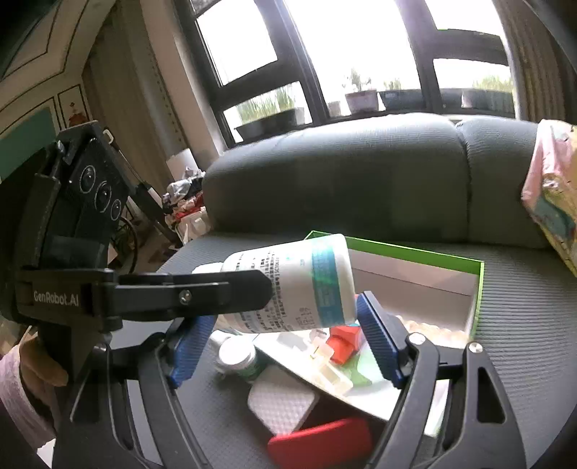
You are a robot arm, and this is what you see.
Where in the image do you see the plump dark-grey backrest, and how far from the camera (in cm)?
column 361, row 173, 43 centimetres
